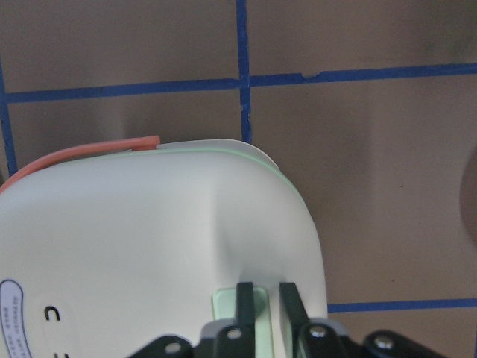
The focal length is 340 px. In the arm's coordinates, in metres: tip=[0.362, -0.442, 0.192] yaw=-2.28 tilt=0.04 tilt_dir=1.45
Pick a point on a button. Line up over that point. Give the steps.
Button: at (222, 305)
Where the gripper would land: (265, 300)
Error right in the image ≈ -0.021 m
Error up in the image ≈ -0.003 m
Image right, in the arm's axes = (cos(yaw), sin(yaw)) = (cos(-2.28), sin(-2.28)) = (-0.651, -0.759)
Image up, in the arm's axes = (-sin(yaw), cos(yaw)) = (0.759, -0.651)
Move = error right × image right + error up × image up = -0.021 × (-0.651, -0.759) + (-0.003) × (0.759, -0.651) = (0.011, 0.018) m
Target = tip + move = (0.362, -0.442) + (0.011, 0.018) = (0.373, -0.424) m
Distance to move = √(0.011² + 0.018²) = 0.021 m
Lined up before the move (within 0.02 m)? 0.021 ≥ 0.02, so no
